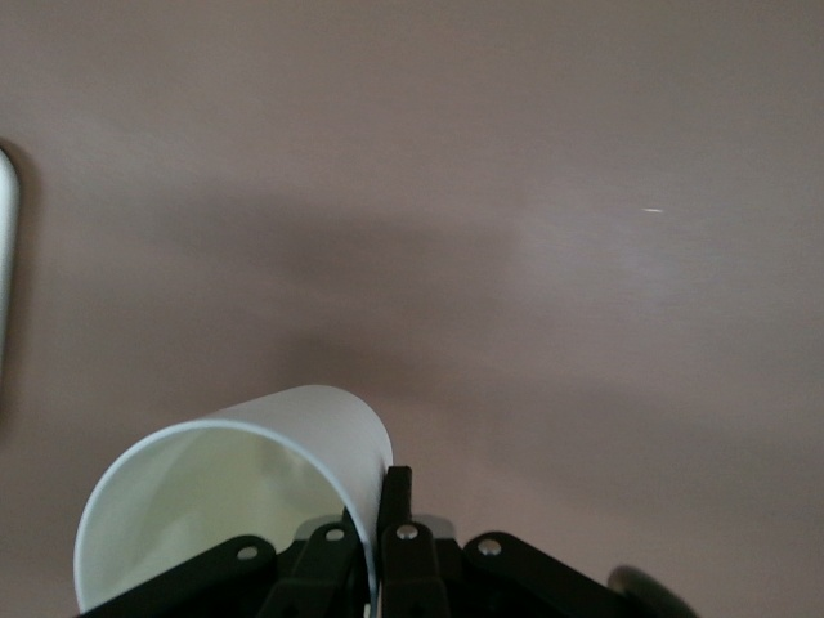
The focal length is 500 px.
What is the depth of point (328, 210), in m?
0.298
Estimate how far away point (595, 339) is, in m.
0.291
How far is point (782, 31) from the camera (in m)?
0.261
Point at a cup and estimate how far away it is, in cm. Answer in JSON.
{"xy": [262, 466], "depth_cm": 19.5}
